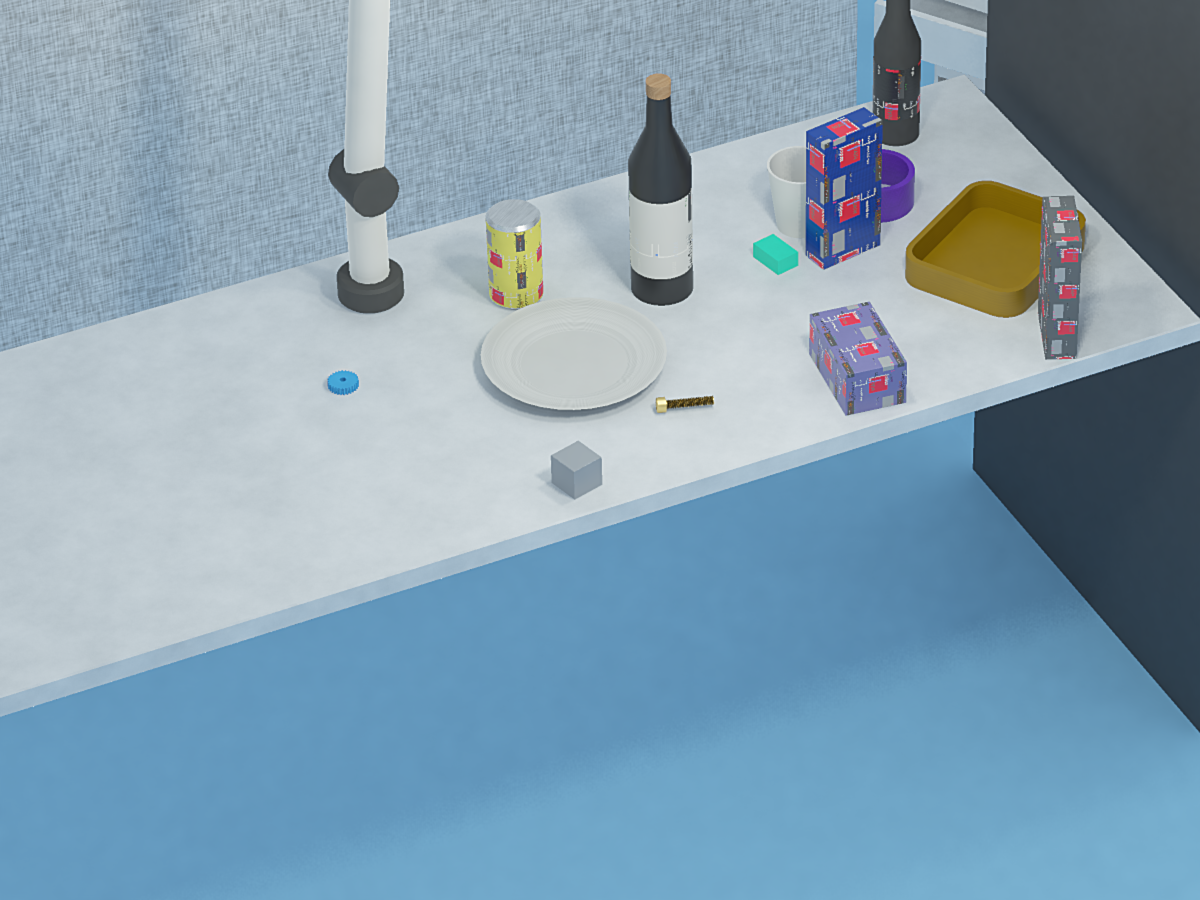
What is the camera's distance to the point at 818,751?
19.872 feet

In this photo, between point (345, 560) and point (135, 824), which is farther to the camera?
point (135, 824)

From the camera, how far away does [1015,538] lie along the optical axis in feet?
20.947

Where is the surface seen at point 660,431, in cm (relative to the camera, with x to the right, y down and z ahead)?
(7.1, -2.2, 550.0)

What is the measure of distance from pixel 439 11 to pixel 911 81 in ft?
2.053

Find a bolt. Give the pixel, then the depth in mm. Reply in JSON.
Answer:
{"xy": [681, 402], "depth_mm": 5522}

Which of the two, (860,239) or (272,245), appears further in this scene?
(272,245)

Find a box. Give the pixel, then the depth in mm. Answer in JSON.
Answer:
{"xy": [857, 358], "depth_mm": 5500}

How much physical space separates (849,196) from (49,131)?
1.014 meters

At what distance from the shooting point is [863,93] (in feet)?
23.736

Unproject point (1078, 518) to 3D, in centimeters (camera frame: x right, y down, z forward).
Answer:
(63.2, 9.0, 622.6)

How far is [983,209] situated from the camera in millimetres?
5828

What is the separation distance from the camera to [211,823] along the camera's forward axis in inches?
235.33

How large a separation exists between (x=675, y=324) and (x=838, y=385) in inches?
9.87

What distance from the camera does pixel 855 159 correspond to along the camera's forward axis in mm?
5671

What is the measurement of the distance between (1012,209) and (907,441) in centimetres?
80.0

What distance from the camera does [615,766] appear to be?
19.829ft

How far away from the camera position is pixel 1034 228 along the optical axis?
5.794m

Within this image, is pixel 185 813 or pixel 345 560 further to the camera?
pixel 185 813
